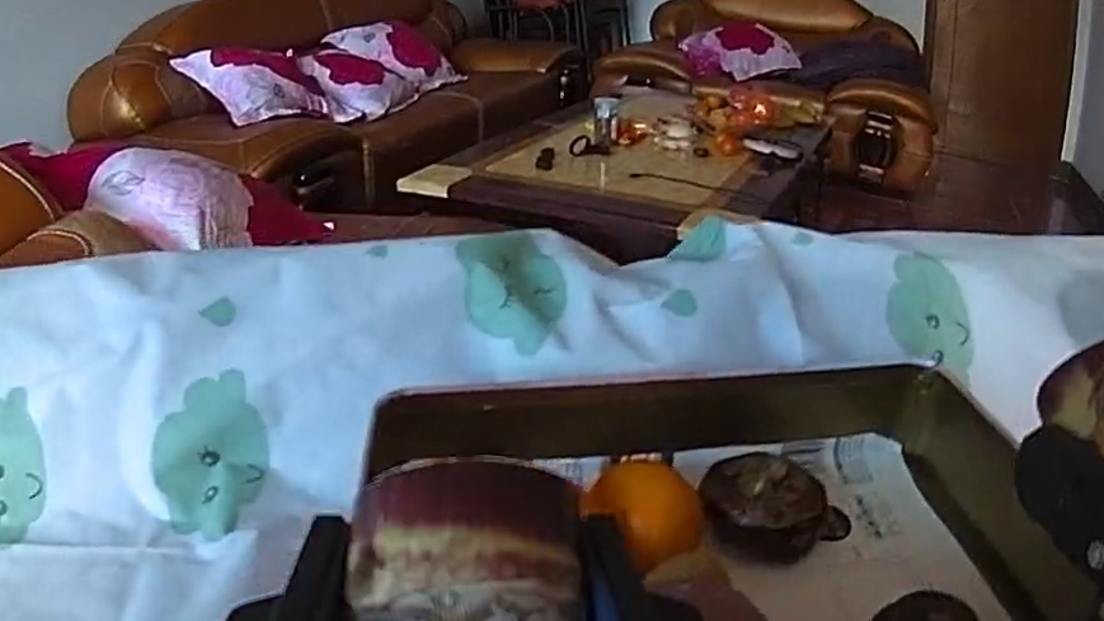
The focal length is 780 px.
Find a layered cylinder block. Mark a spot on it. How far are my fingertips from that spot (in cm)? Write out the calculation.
Where the fingertips would meet: pixel (459, 545), depth ≈ 13.1 cm
Layered cylinder block: pixel (466, 573), depth ≈ 9.4 cm
Ahead = object depth − fingertip depth = 9.4 − 13.1 = -3.7 cm
Right of the fingertips ≈ 0.1 cm
Down from the fingertips ≈ -0.6 cm
Straight-line distance = √(ahead² + right² + down²) = √((-3.7)² + 0.1² + (-0.6)²) = 3.7 cm
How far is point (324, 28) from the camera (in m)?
2.93
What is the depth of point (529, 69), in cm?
334.1
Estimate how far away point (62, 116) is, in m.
2.37
